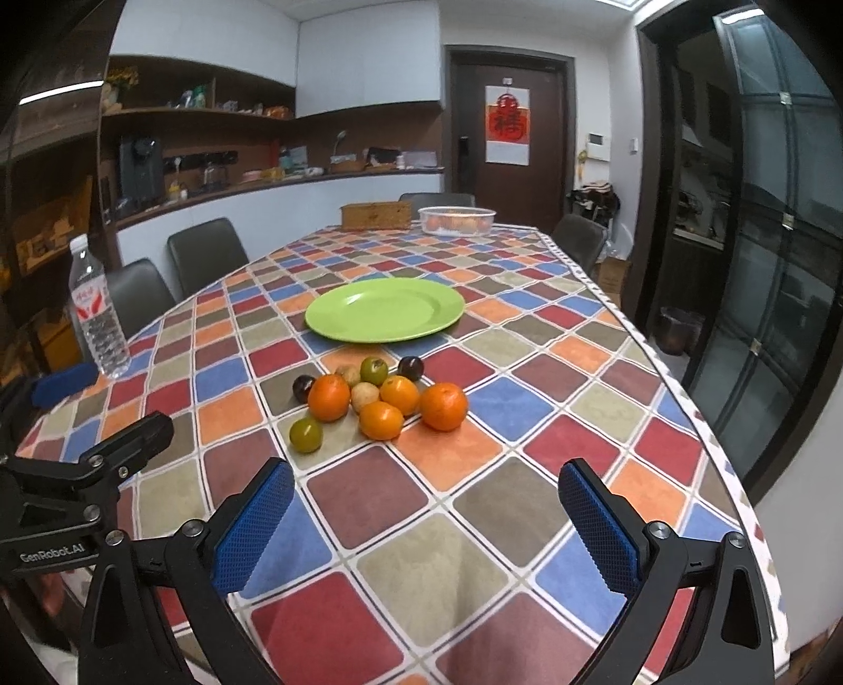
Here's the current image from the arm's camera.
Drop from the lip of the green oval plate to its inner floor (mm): 15
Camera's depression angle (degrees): 29
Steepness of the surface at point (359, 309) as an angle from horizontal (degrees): 4
